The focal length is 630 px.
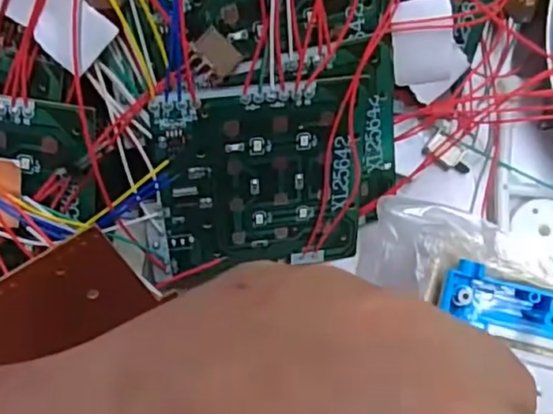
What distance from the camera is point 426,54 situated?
208 mm

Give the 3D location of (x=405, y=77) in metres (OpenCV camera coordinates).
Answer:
(0.044, -0.044, 0.212)

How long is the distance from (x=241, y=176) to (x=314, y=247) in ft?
0.135

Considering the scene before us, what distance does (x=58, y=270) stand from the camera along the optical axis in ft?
0.608

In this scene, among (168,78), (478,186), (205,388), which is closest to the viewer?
(205,388)

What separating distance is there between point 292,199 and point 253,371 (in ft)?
0.361

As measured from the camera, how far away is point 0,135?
7.53 inches

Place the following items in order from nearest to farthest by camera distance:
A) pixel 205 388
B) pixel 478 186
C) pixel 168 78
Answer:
1. pixel 205 388
2. pixel 168 78
3. pixel 478 186

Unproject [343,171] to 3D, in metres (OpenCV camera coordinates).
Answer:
(0.023, -0.012, 0.212)

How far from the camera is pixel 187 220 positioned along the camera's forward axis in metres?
0.213

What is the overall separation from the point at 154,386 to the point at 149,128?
0.099 meters

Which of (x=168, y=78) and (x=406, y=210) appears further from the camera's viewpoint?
(x=406, y=210)

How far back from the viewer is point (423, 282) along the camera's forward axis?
0.653 ft

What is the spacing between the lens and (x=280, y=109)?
7.65 inches

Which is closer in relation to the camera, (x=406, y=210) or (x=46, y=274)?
(x=46, y=274)

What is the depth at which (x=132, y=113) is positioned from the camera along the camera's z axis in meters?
0.188

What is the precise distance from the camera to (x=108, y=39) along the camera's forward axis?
0.551ft

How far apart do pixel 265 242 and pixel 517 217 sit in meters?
0.091

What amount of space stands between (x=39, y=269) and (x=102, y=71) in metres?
0.059

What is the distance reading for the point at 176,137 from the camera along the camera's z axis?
0.194 metres

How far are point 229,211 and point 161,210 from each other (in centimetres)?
2.3

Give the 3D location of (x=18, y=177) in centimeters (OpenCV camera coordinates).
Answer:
(-7.6, -0.9, 18.7)
